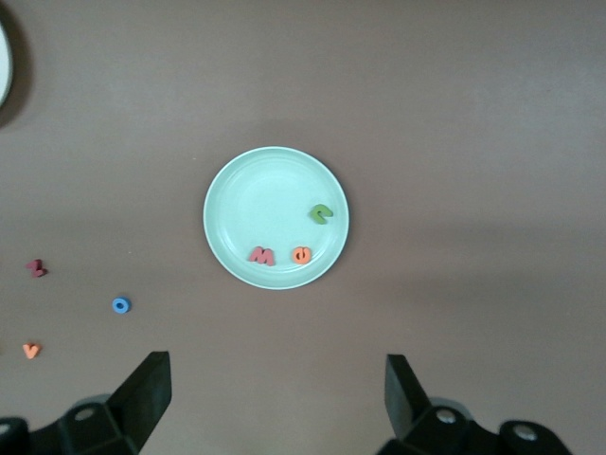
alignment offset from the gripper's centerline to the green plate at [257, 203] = 5.3 centimetres to the left, 5.4 centimetres up
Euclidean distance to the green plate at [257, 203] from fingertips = 36.7 centimetres
